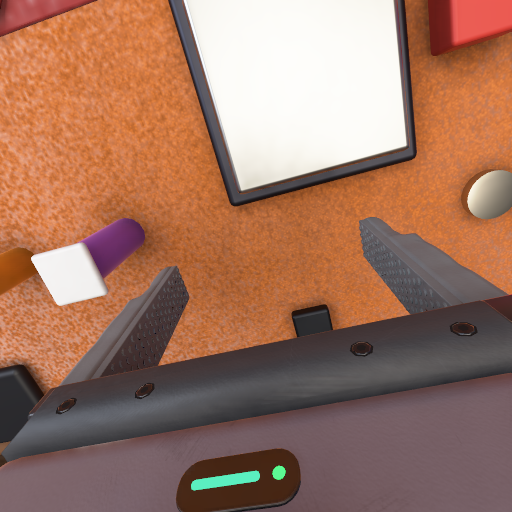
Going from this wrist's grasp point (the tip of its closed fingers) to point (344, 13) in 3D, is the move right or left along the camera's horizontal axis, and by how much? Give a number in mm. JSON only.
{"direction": "right", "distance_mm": 43}

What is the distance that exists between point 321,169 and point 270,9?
0.096m

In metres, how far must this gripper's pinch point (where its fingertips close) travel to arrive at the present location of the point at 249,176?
0.064

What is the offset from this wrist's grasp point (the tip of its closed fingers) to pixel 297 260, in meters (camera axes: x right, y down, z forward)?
(0.027, 0.001, 0.071)

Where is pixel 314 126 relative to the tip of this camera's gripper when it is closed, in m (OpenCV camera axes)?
(0.030, -0.087, 0.012)

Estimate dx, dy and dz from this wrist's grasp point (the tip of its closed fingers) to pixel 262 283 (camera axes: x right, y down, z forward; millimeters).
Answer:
(-2, 21, 80)

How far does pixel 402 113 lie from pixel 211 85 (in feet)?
0.399

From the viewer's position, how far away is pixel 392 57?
0.182 metres

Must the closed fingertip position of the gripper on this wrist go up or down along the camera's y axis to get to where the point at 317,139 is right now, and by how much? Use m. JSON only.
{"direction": "up", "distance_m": 0.080}

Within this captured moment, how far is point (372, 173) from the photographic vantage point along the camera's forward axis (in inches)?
9.01

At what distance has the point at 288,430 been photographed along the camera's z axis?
51mm

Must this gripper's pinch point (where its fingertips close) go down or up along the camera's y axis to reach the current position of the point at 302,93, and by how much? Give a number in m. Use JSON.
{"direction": "up", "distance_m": 0.105}

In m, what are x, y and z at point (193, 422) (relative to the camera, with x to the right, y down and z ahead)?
(-0.012, 0.033, 0.060)

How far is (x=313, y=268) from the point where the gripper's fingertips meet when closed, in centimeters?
8.4

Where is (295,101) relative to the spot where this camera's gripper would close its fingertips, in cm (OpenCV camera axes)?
(1.7, -10.1, 0.7)

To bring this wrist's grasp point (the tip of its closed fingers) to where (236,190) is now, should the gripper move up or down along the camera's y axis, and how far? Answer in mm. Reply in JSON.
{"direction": "up", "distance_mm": 52}

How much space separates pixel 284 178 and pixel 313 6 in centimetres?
9.7

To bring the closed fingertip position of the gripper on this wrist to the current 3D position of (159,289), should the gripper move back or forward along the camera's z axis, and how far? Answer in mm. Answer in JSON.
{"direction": "back", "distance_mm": 27}

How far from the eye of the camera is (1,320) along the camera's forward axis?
28.8 cm

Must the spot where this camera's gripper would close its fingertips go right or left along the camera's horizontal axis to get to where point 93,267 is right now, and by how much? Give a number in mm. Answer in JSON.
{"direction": "left", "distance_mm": 101}
